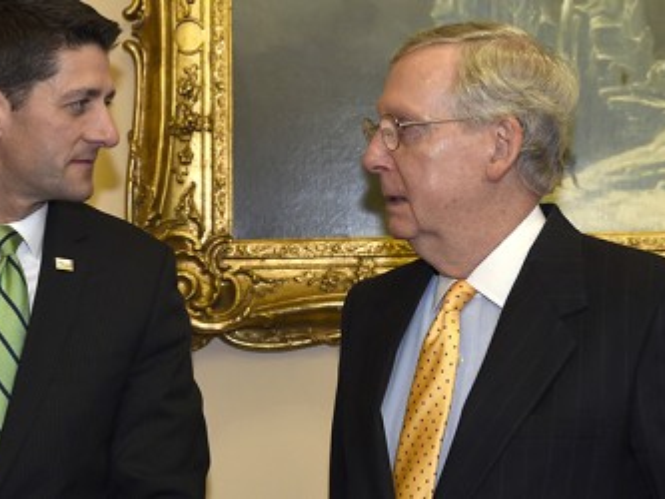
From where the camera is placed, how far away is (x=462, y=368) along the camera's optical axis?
2.57 meters

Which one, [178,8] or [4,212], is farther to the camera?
[178,8]

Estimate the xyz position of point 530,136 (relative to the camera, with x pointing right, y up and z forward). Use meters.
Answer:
(0.32, 0.19, 2.66)

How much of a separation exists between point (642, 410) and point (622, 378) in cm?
6

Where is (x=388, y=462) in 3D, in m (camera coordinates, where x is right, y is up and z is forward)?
(0.09, -0.34, 2.55)

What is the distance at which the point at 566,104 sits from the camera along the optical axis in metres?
2.70

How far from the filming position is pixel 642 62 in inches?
160

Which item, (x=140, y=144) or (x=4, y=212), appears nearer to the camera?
(x=4, y=212)

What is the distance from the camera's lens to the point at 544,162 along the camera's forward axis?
106 inches

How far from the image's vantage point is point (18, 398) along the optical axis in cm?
271

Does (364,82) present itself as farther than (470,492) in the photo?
Yes

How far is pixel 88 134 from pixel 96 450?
22.6 inches

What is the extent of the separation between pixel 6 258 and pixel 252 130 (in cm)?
143

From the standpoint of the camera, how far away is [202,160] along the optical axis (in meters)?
4.15

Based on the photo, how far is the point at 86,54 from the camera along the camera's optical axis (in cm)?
295

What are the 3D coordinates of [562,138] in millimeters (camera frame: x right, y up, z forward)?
(384, 186, 2724)

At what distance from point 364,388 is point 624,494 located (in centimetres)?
47

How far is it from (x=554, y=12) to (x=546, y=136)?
149 cm

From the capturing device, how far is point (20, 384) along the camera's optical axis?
271cm

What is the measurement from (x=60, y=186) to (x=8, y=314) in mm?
261

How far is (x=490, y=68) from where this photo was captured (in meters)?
2.65
